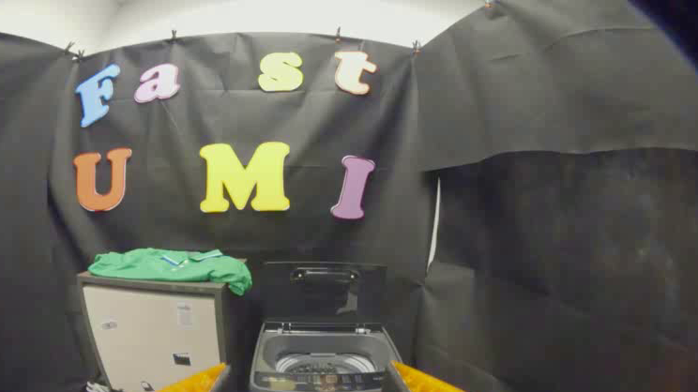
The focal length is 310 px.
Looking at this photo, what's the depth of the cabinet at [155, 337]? 20.7 in
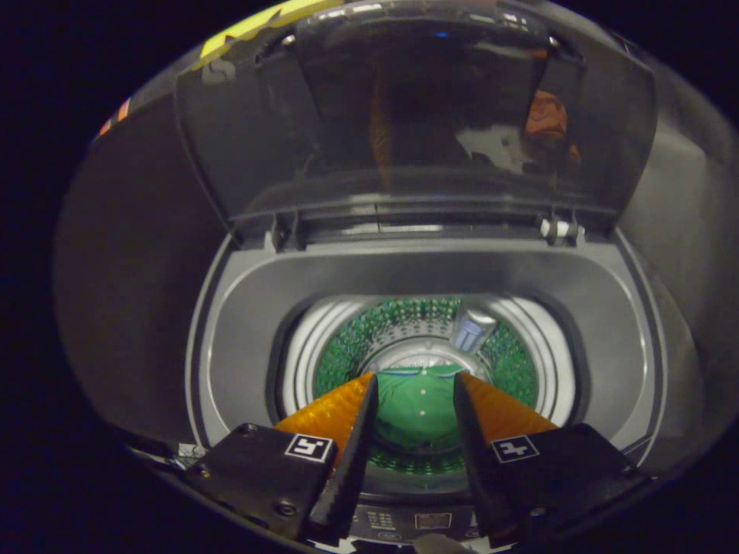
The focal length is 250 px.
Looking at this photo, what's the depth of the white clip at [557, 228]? 5.8 in
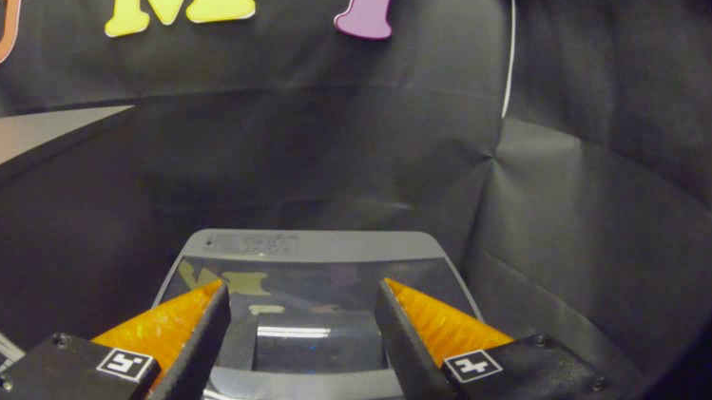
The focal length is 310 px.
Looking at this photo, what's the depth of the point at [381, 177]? 30.9 in
